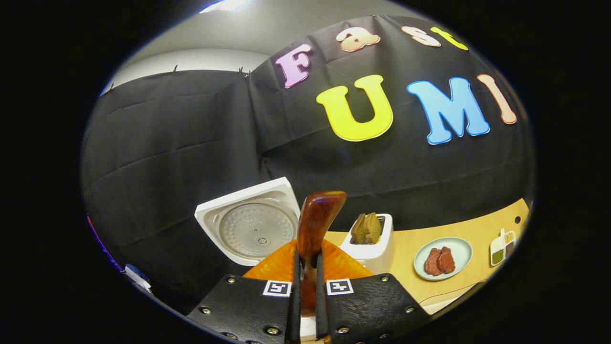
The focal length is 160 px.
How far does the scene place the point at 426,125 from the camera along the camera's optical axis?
0.441 meters

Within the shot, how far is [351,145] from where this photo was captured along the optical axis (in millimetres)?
653

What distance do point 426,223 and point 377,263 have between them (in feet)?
1.470

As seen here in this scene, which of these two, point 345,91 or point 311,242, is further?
point 345,91

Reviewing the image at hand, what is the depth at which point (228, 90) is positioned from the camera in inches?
36.33

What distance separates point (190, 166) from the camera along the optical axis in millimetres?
780

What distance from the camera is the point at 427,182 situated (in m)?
0.490

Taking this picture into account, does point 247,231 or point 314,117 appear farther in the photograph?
point 314,117

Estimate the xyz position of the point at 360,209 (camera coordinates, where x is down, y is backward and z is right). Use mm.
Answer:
(188, -692, 254)

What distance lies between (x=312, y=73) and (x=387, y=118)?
1.567ft

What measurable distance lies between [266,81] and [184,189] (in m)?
0.980

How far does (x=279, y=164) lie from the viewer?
0.884 meters

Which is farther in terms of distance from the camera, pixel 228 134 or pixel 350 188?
pixel 228 134

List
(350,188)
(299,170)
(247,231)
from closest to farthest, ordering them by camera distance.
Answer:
1. (247,231)
2. (350,188)
3. (299,170)

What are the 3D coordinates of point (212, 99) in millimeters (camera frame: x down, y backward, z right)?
(-626, -842, -697)

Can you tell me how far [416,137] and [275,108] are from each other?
2.500 ft

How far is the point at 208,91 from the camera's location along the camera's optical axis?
0.813 metres

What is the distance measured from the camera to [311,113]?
0.713 meters

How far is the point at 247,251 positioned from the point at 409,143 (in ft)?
2.258

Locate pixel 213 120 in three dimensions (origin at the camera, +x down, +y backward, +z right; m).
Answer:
(-0.428, -0.857, -0.653)

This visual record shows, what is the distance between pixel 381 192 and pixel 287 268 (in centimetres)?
64.0

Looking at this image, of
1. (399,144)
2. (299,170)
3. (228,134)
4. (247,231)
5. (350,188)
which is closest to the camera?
(247,231)

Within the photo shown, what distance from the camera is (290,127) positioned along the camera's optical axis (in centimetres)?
79.4
